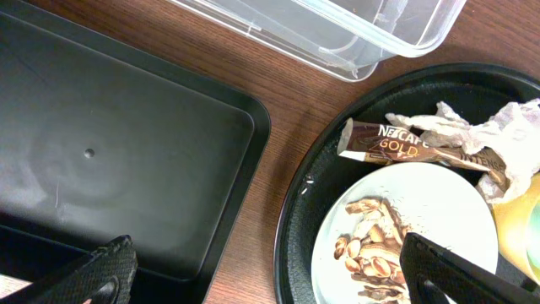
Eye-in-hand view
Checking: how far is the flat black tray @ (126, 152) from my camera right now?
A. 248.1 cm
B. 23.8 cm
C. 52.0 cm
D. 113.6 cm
B
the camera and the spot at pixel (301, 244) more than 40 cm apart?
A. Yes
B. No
B
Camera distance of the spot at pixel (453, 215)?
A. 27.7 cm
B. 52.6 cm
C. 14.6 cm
A
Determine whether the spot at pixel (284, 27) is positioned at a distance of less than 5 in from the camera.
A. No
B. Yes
A
